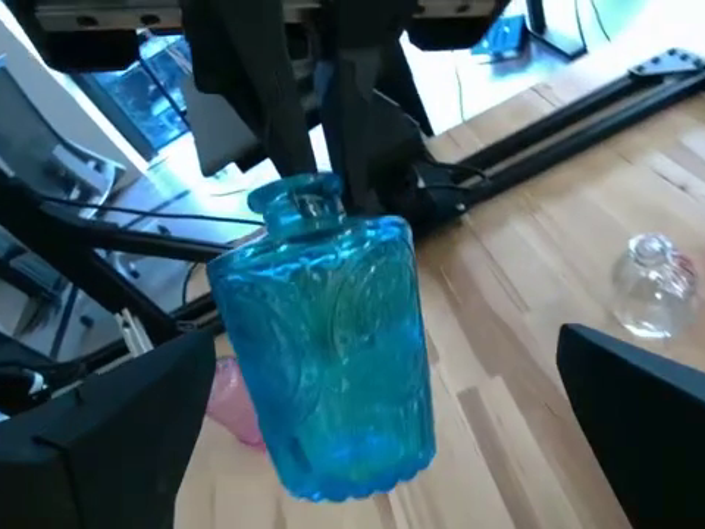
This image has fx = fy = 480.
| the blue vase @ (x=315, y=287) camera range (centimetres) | 13.1 |
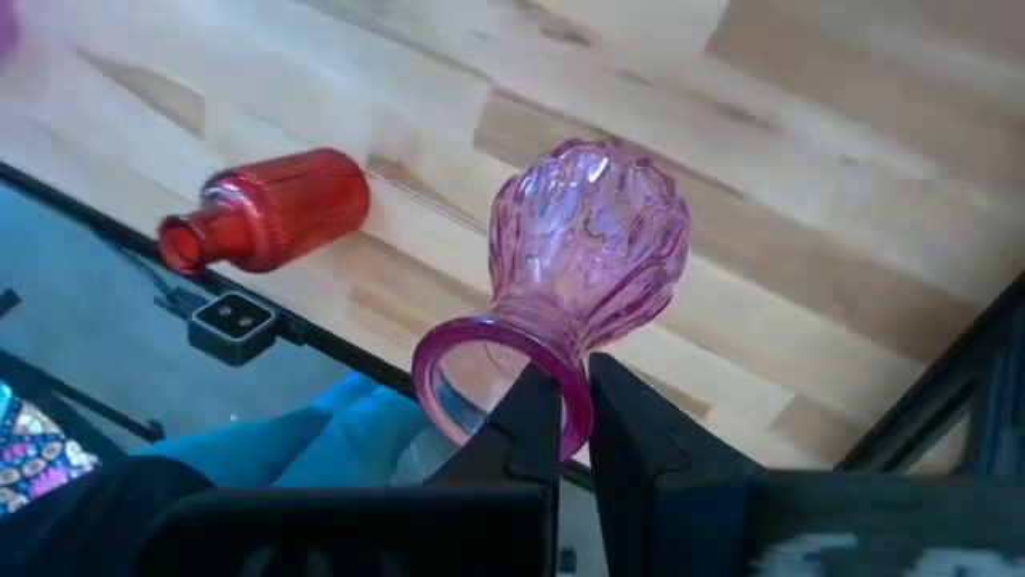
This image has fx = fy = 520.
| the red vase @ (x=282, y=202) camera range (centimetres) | 28.1 |
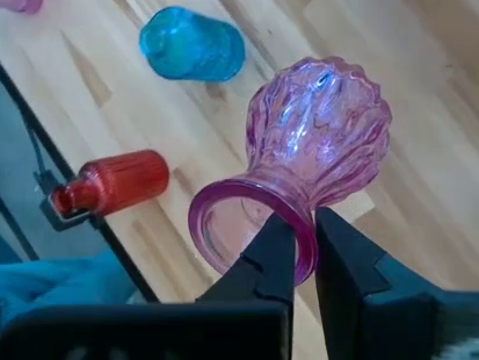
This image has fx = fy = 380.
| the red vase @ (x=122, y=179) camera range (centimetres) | 39.4 |
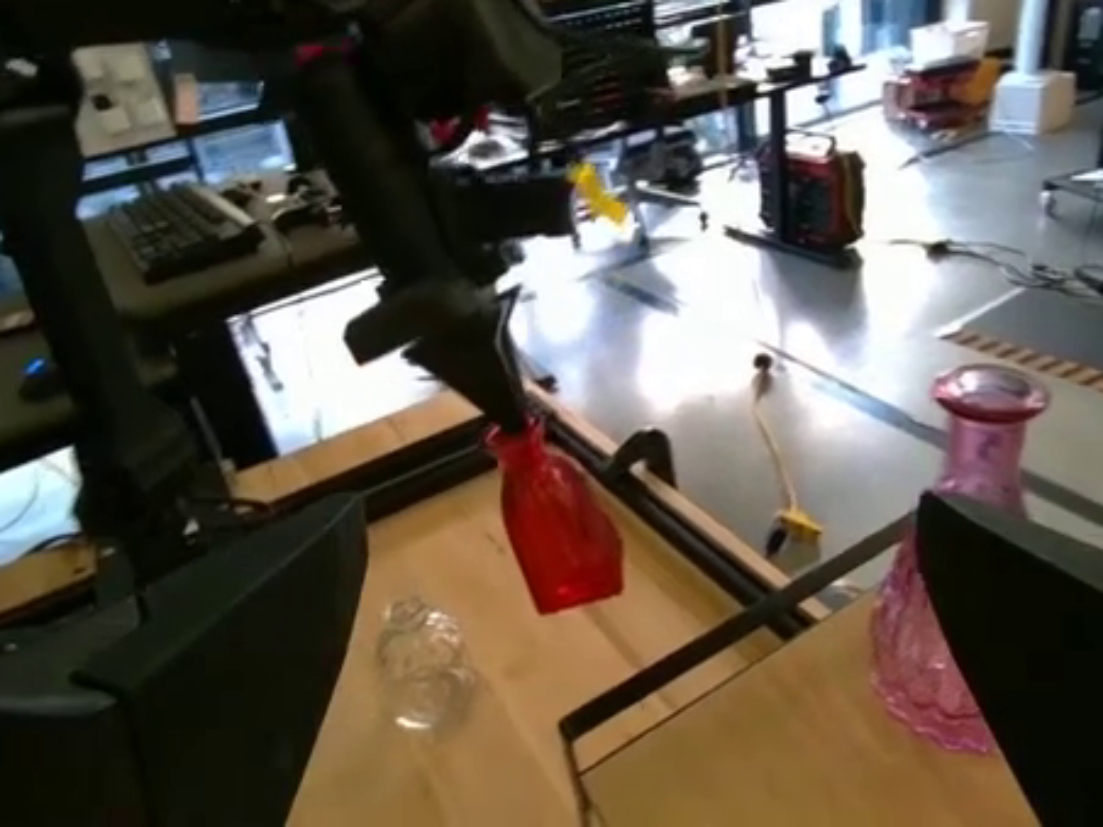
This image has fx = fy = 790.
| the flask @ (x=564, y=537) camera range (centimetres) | 43.0 |
